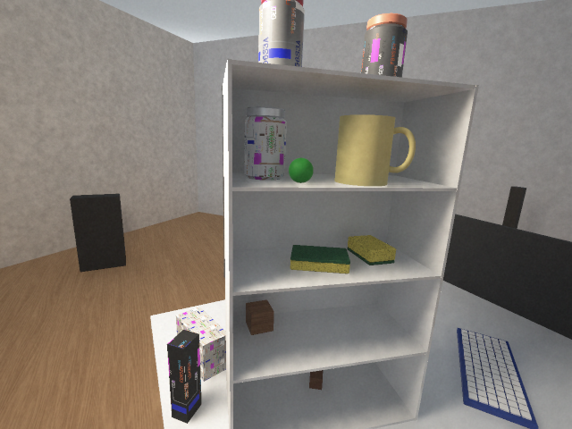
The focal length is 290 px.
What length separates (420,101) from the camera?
0.573 meters

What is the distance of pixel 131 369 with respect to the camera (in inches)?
59.52

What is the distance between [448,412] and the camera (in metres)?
0.629

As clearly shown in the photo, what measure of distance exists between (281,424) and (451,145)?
0.615 m

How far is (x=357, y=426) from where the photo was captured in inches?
22.94

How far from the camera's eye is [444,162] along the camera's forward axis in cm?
51.6

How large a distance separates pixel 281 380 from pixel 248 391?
0.265 feet

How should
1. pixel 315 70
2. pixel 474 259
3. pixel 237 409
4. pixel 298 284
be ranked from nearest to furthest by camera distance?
1. pixel 315 70
2. pixel 298 284
3. pixel 237 409
4. pixel 474 259

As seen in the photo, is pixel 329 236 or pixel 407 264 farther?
pixel 329 236

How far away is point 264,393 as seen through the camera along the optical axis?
0.650m

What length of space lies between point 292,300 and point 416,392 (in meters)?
0.311

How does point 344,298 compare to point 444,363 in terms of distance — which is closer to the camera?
point 344,298

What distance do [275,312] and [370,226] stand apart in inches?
11.61

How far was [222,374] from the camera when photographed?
0.707 metres

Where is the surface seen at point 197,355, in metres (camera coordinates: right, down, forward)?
(-0.177, 0.281, 0.584)

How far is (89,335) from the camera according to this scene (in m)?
1.753

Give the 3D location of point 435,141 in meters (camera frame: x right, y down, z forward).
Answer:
(0.274, -0.133, 0.536)
